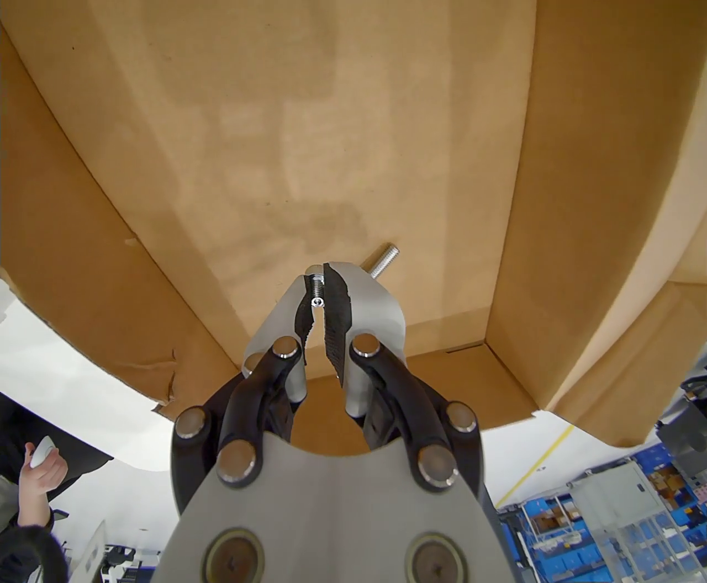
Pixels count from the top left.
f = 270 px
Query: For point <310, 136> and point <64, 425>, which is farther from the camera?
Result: point <64, 425>
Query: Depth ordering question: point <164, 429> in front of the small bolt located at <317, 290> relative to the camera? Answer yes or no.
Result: no
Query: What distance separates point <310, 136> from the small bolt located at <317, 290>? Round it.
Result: approximately 7cm
